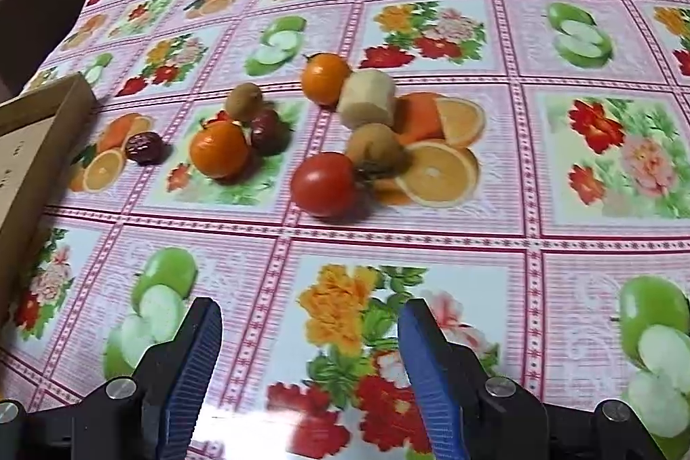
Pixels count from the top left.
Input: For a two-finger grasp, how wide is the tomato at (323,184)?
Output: 3.2 cm.
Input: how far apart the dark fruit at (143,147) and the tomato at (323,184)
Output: 15.0 cm.
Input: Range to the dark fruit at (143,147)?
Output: 27.8 cm.
